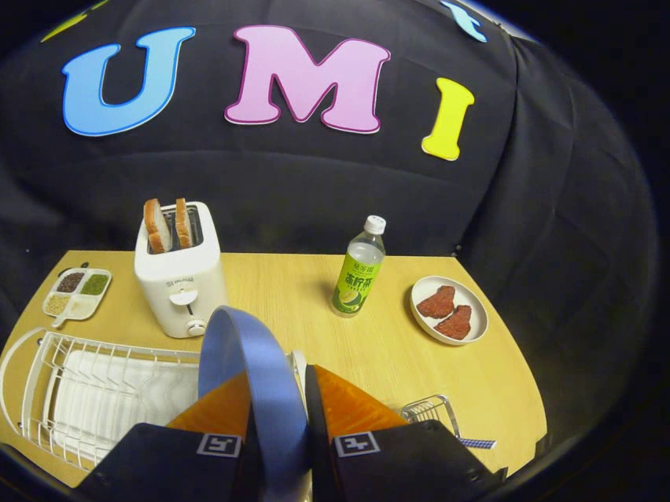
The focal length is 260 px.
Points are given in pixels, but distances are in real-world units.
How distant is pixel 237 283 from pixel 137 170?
0.347 metres

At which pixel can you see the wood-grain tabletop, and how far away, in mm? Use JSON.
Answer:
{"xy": [284, 286], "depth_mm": 498}

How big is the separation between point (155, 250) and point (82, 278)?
289mm

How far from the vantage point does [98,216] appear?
0.396 meters

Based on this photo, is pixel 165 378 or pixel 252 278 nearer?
pixel 165 378

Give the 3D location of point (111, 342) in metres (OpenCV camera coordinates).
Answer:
(-0.354, 0.168, 0.272)

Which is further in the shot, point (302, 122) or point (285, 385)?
point (302, 122)

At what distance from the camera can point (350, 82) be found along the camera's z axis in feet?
1.412

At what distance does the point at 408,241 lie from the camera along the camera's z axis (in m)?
0.809

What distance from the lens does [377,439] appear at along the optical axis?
0.197ft

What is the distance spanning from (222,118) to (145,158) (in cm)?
18.0

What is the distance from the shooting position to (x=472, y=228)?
0.934m

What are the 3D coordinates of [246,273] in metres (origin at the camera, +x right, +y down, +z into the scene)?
(-0.180, 0.053, 0.504)

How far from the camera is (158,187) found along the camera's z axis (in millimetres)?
427

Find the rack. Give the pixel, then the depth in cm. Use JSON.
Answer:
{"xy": [93, 396], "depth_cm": 17.8}

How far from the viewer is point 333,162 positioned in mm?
543

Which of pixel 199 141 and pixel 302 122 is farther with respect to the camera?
pixel 302 122

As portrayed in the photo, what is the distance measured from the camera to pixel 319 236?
0.664m

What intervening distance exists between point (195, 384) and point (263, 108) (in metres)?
0.553
